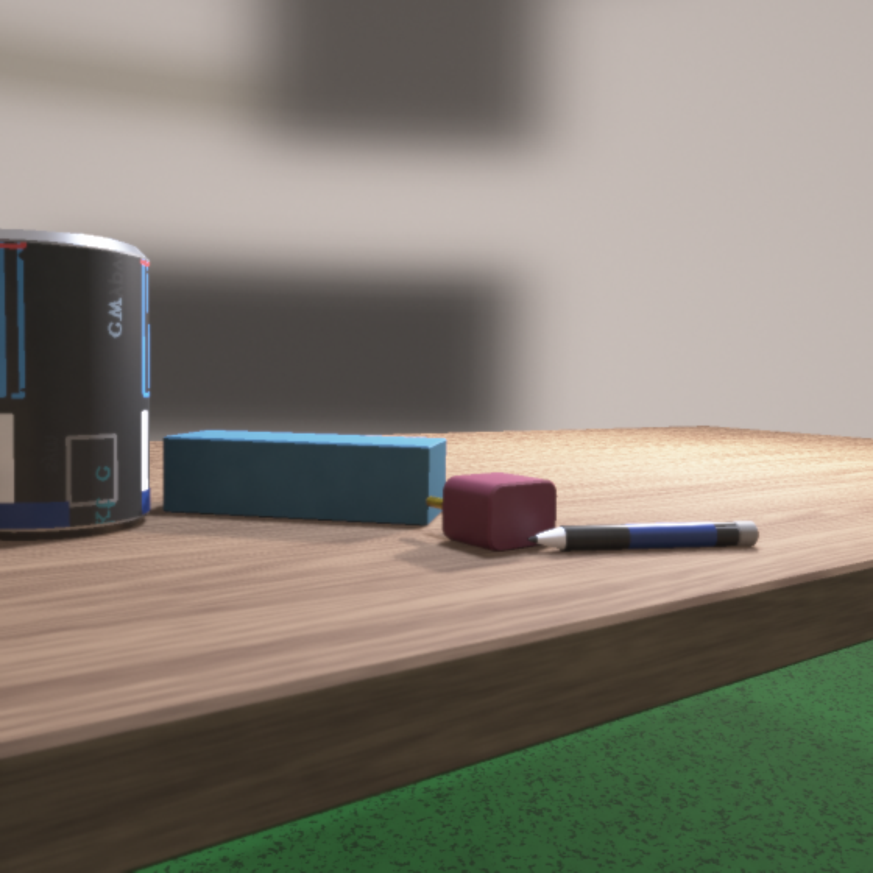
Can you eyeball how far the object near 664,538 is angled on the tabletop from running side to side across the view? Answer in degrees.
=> Approximately 13 degrees.
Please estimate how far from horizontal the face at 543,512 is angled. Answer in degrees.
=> Approximately 90 degrees.
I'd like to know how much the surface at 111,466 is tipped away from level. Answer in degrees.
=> Approximately 90 degrees.
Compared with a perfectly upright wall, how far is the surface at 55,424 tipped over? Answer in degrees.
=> Approximately 0 degrees.
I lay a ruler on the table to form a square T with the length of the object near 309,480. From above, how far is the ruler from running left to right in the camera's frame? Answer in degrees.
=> Approximately 80 degrees.
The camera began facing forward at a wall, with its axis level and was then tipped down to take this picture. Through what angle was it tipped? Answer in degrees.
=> Approximately 4 degrees.
